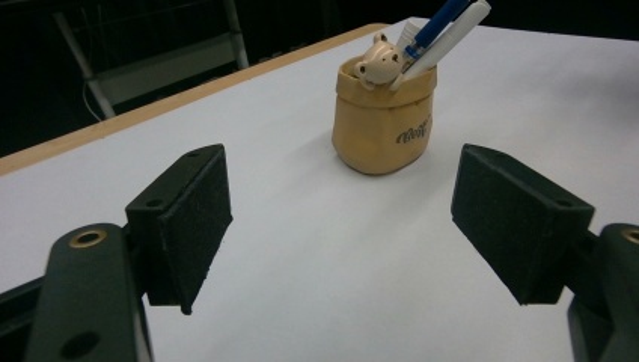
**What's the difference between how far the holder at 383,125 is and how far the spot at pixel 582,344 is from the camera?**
17.9 cm

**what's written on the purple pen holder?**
the pen holder is tan, not purple; its lettering isn't clearly legible

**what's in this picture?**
Two dark gripper fingers are spread over a white tabletop, with a tan sack-shaped pen holder with a small animal figure on its rim and a few pens in it standing beyond them.

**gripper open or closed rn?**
open

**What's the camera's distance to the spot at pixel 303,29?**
259.1 cm

